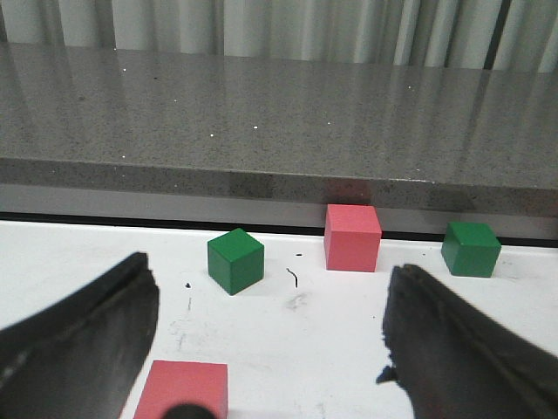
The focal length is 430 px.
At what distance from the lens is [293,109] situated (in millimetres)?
758

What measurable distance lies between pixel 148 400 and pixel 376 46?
1019 millimetres

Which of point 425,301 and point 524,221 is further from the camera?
point 524,221

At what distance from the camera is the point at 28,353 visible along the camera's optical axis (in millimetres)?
65

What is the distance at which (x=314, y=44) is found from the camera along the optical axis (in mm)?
1085

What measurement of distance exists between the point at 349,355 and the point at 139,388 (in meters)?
0.196

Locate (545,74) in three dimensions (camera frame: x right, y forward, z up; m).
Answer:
(0.664, 1.078, 0.289)

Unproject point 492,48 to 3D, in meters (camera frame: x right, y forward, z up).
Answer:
(0.546, 1.109, 0.364)

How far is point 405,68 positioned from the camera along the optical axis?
1.055 metres

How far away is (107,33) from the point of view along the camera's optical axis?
3.635 feet

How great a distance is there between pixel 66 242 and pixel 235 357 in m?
0.286

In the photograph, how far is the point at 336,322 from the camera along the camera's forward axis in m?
0.456

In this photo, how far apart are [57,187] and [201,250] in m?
0.210

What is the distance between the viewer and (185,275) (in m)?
0.509

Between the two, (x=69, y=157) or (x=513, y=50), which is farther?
(x=513, y=50)

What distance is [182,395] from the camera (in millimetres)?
310

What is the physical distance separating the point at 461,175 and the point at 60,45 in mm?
1002

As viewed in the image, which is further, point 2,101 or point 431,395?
point 2,101

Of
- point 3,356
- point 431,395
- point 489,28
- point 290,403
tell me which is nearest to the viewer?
point 3,356

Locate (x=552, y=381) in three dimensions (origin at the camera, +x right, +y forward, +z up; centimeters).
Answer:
(4.1, 6.5, -2.9)

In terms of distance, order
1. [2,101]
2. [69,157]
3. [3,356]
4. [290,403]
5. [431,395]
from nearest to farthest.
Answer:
[3,356]
[431,395]
[290,403]
[69,157]
[2,101]

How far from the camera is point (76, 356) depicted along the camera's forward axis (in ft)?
0.250

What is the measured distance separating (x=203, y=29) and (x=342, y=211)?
756mm
